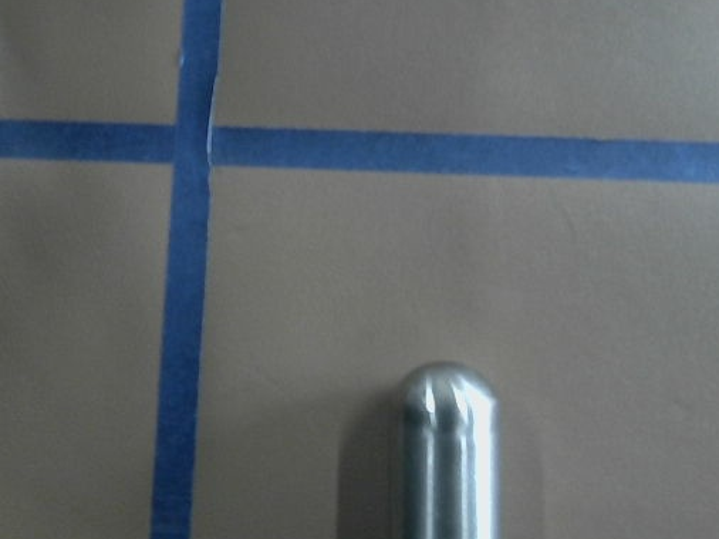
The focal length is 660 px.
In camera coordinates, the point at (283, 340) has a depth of 16.1 cm.
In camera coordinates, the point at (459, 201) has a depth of 15.7 cm.
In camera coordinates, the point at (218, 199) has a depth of 16.3 cm.
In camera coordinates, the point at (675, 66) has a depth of 15.3 cm.
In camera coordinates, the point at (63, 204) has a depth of 16.7 cm.
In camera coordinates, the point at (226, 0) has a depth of 16.4 cm.
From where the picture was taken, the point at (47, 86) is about 16.8 cm away.
